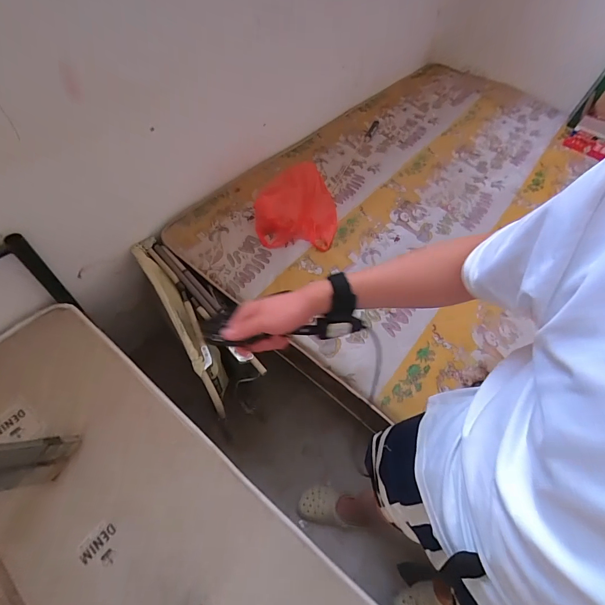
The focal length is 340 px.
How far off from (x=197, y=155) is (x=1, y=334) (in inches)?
39.71

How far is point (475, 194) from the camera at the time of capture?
1.36 metres

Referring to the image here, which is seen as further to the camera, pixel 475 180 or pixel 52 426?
pixel 475 180

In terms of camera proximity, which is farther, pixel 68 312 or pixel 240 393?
pixel 240 393

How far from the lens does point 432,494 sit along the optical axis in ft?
1.53

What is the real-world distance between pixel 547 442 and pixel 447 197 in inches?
50.12

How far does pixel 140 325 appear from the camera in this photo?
1.15 m

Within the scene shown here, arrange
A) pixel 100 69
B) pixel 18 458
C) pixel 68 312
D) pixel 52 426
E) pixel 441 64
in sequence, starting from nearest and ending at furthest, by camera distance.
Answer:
pixel 18 458 → pixel 52 426 → pixel 68 312 → pixel 100 69 → pixel 441 64

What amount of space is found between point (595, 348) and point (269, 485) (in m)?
1.15

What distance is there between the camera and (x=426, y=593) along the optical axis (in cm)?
106.4

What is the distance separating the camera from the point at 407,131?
62.88 inches

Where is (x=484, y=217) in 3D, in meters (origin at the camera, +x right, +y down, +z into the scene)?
(0.702, -0.330, 1.305)

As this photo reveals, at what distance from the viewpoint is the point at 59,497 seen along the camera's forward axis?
0.70 meters

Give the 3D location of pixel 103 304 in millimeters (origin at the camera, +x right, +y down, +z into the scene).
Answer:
(-648, 5, 1077)

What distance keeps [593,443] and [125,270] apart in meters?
1.17

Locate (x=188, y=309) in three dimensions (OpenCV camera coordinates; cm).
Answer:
(-33.7, 1.9, 98.1)

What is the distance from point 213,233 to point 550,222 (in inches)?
38.24

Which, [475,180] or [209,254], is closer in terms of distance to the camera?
[209,254]

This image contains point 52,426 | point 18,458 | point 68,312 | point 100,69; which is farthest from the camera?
point 100,69

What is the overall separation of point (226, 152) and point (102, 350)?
40.90 inches

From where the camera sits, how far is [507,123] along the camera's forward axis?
1.72m

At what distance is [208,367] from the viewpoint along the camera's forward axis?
87.7 centimetres

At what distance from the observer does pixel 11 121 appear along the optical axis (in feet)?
2.23
